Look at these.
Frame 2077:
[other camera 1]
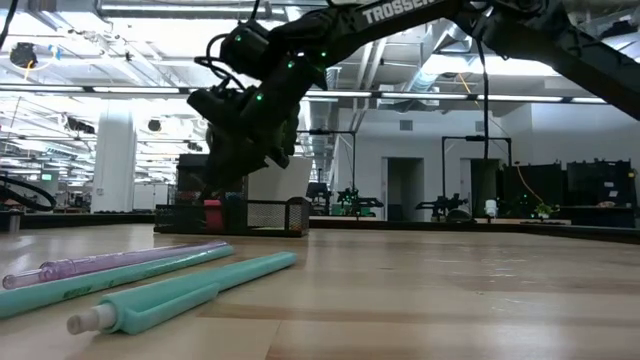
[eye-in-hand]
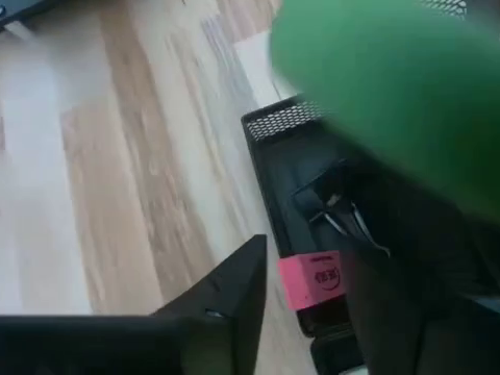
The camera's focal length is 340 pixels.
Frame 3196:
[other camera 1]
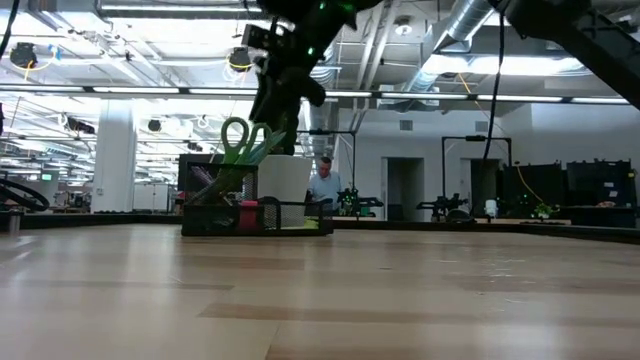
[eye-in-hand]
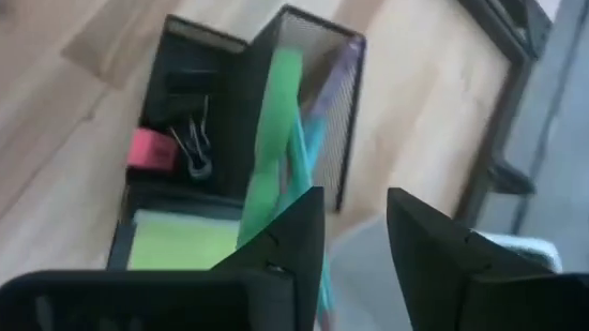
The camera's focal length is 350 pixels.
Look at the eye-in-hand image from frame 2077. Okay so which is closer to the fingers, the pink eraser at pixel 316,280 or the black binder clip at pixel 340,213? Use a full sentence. Between the black binder clip at pixel 340,213 and the pink eraser at pixel 316,280, the end-of-arm tool is nearest to the pink eraser.
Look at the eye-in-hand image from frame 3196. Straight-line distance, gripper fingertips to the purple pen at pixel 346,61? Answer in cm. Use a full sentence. The purple pen at pixel 346,61 is located 10.6 cm from the end effector's fingertips.
